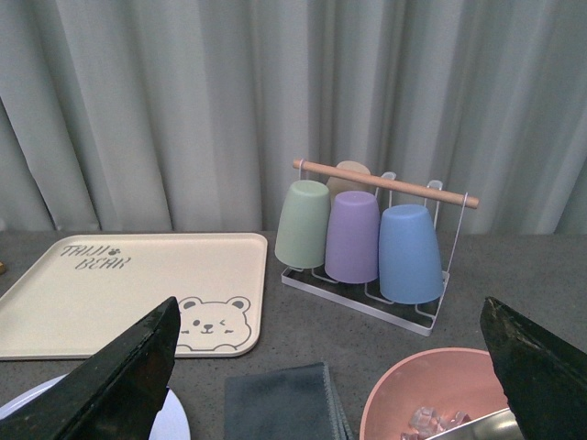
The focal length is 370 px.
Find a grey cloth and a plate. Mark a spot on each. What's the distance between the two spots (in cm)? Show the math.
Grey cloth: at (288, 403), depth ~ 37.9 cm
Plate: at (170, 425), depth ~ 34.6 cm
Gap in the image plane ~ 11.3 cm
Depth gap = 37.9 - 34.6 = 3.3 cm
Distance = sqrt(gap in the image plane**2 + depth gap**2) = sqrt(11.3**2 + 3.3**2) = 11.8 cm
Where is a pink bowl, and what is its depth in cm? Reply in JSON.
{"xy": [447, 379], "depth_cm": 33.9}
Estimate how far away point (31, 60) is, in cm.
54.7
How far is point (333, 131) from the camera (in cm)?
66.0
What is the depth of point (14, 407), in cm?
35.7
